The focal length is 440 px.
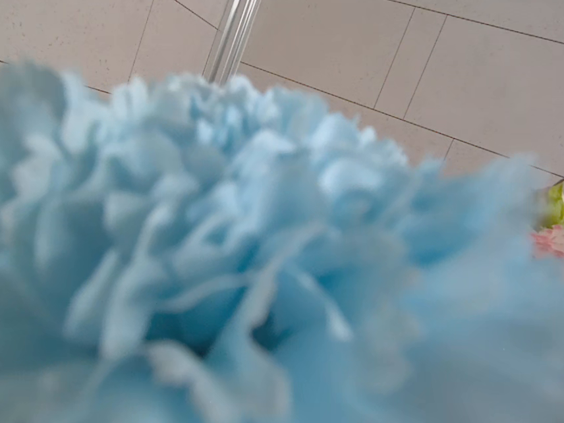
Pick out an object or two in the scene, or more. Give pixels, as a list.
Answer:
- frilly light blue carnation (205,319)

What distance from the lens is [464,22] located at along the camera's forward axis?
1.830 ft

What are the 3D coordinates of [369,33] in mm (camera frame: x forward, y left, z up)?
(591, -112, 221)

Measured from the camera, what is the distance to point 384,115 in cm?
59.2

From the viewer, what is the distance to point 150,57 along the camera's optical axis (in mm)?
484

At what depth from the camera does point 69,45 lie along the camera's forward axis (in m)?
0.376

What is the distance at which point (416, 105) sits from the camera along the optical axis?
0.581 m

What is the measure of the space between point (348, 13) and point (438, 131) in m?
0.188

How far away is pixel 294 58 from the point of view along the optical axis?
620mm

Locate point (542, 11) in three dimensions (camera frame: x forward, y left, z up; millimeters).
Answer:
(533, -292, 215)

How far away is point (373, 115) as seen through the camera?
595 millimetres

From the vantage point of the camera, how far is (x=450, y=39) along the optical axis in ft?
1.848

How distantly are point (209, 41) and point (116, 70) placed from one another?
173 millimetres
